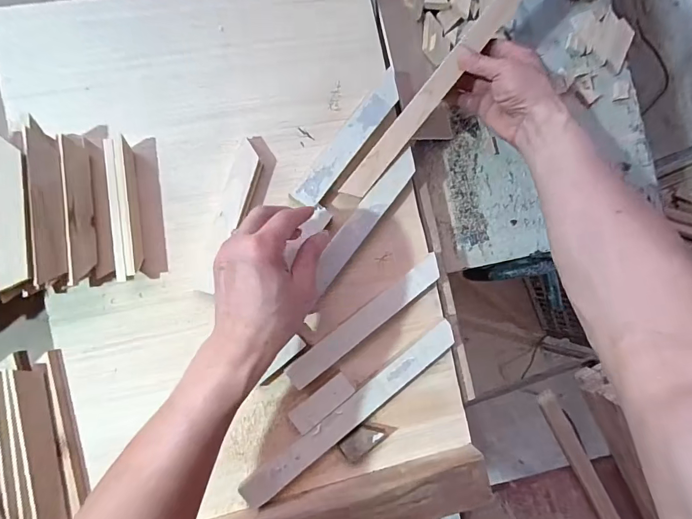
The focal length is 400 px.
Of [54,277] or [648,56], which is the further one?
[648,56]

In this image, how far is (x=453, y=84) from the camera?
48.3cm

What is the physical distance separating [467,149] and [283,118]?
0.838 ft

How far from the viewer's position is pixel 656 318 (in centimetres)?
28.9

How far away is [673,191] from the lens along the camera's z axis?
1251mm

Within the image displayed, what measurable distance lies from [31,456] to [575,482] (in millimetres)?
740

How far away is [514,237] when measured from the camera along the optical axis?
543 mm

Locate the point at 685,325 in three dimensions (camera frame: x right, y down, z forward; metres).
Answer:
(0.238, 0.046, 0.277)

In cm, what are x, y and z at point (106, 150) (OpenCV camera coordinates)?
(-25.5, -11.6, 42.1)

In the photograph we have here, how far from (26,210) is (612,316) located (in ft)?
1.71

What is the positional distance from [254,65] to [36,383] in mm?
419

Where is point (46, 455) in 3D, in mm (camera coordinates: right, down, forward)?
(-301, 196, 398)

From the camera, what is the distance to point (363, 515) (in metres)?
0.42

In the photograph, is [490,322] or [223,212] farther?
[490,322]

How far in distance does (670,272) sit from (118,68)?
0.58 meters

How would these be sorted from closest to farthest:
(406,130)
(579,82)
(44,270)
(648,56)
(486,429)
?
1. (44,270)
2. (406,130)
3. (579,82)
4. (486,429)
5. (648,56)

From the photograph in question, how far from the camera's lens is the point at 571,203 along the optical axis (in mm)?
370

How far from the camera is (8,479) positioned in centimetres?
38.1

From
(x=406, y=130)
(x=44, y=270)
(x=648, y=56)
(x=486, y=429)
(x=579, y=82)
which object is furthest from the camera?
(x=648, y=56)

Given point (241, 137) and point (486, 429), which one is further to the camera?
point (486, 429)

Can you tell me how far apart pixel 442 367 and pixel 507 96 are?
31.7 centimetres

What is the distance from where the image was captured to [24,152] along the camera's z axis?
14.88 inches

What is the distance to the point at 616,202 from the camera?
356 millimetres
